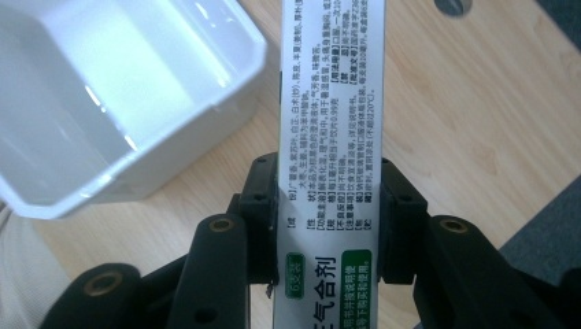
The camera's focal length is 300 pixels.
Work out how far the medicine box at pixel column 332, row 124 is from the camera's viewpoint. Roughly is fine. 9 cm
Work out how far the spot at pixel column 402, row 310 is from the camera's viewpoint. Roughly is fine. 30 cm
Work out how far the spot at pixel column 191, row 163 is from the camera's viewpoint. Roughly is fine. 30 cm
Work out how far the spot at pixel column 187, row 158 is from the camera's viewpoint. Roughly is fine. 27 cm
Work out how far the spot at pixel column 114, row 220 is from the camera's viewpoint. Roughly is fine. 29 cm
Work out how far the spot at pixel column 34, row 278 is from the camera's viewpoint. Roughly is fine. 29 cm
